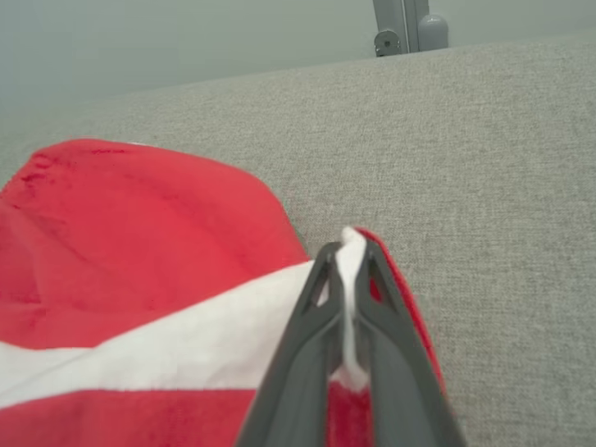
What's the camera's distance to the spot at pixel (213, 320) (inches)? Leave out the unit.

5.3

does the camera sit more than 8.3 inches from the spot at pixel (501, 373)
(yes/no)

No.

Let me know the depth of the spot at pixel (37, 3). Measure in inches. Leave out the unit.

24.1

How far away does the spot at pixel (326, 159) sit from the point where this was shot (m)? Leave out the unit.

0.208

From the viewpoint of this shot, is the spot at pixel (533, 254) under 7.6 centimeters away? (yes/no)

No.

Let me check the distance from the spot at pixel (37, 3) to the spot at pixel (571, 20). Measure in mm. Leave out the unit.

736

